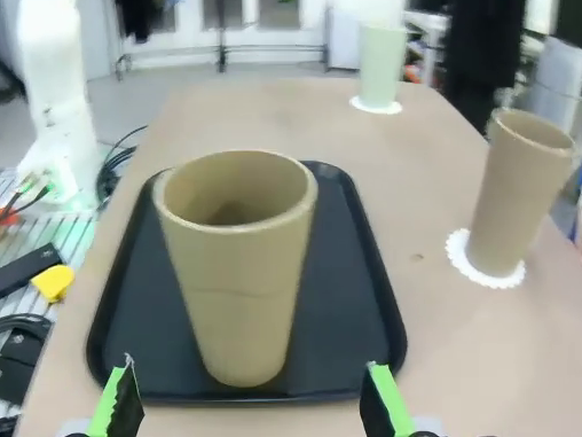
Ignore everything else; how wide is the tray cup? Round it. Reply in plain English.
My estimate is 8 cm.

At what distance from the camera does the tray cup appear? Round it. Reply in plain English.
Somewhere near 21 cm.

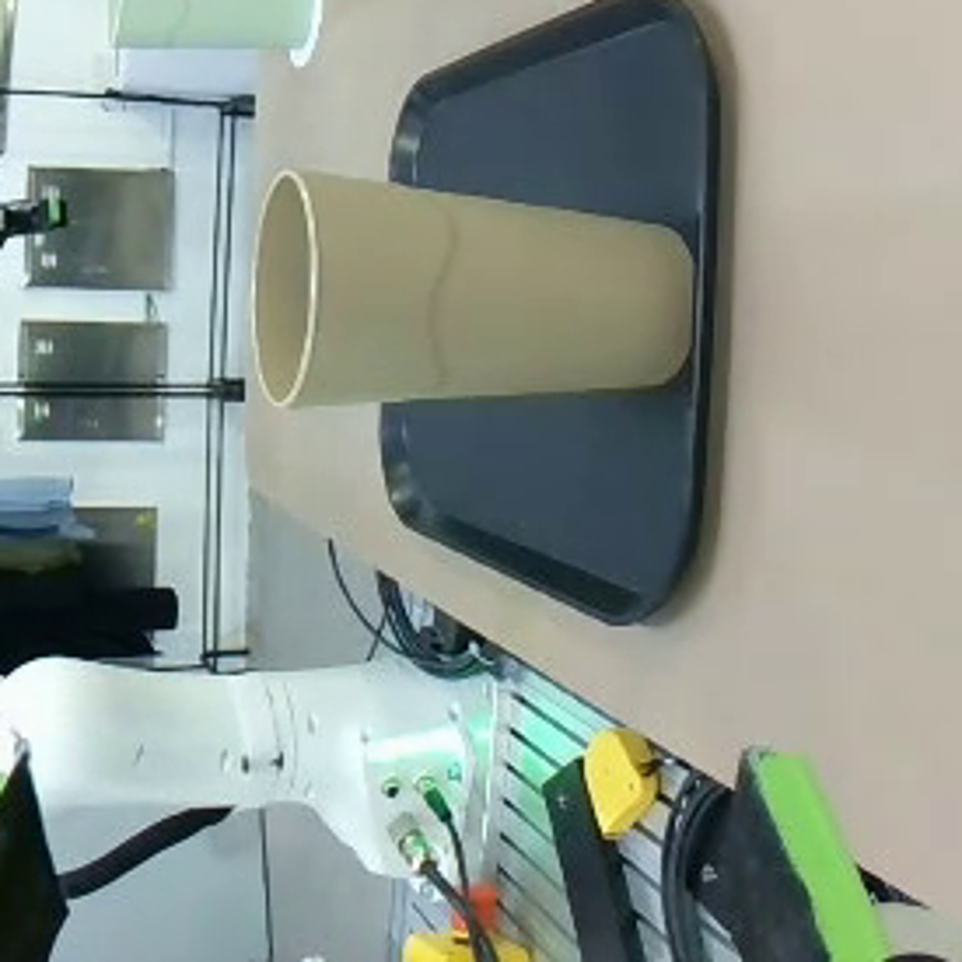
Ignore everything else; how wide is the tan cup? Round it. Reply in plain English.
My estimate is 7 cm.

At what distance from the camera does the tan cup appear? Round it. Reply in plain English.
Somewhere near 44 cm.

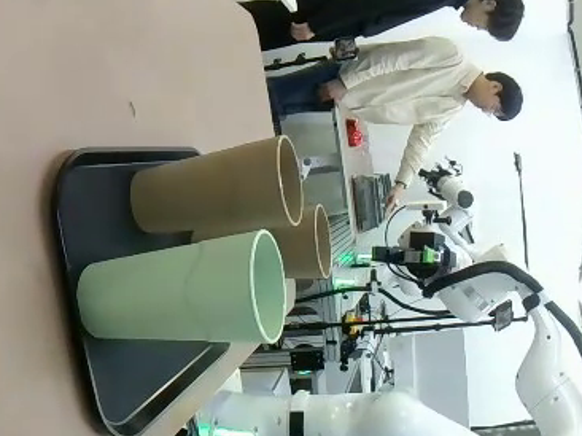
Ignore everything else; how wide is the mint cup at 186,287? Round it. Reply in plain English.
My estimate is 7 cm.

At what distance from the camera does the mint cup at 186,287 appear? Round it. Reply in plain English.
Somewhere near 42 cm.

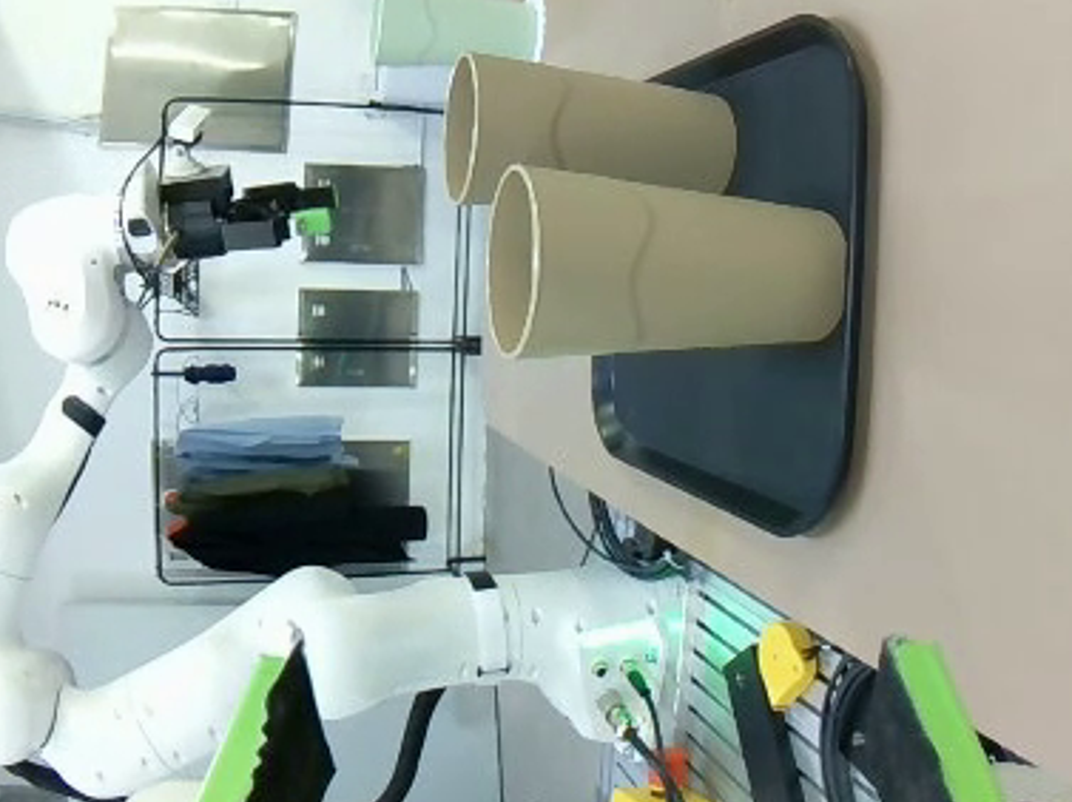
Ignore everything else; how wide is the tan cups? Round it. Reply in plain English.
My estimate is 7 cm.

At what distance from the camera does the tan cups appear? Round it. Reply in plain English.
Somewhere near 44 cm.

